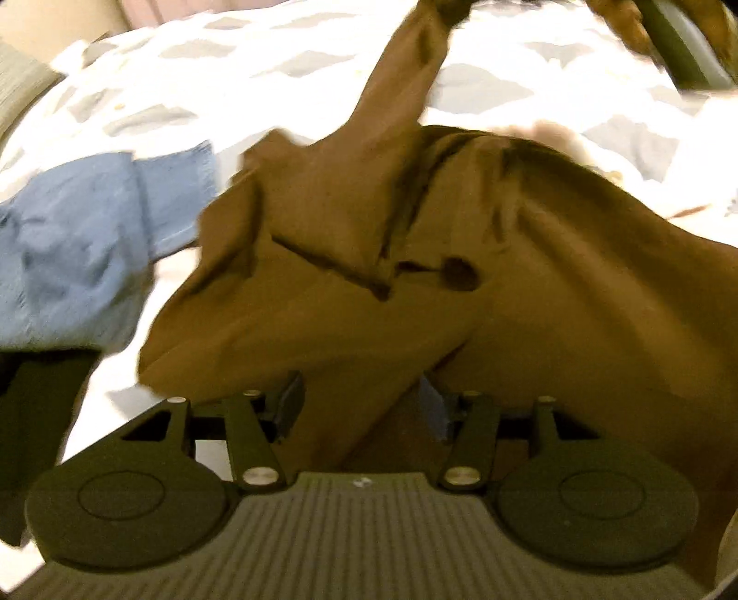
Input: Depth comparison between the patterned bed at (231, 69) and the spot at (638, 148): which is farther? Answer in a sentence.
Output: The patterned bed at (231, 69) is the farther one.
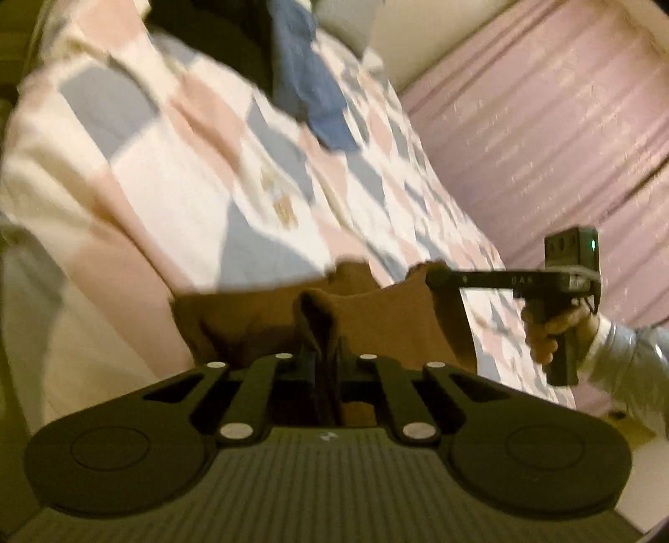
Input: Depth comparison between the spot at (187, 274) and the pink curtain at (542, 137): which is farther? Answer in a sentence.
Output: The pink curtain at (542, 137) is the farther one.
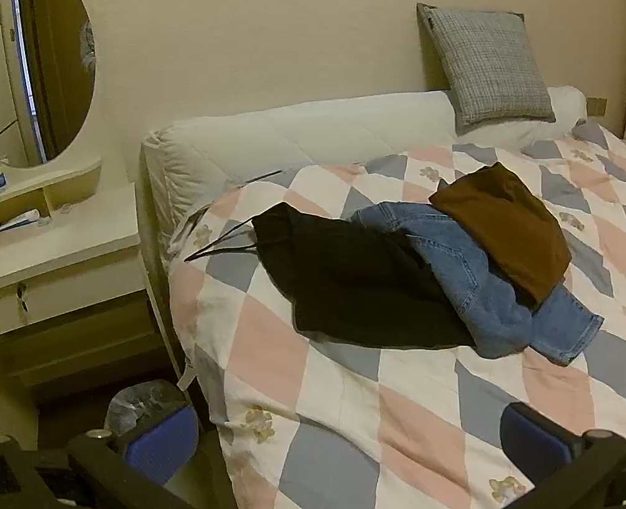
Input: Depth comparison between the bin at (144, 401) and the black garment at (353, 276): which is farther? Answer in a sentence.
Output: The bin is the farther one.
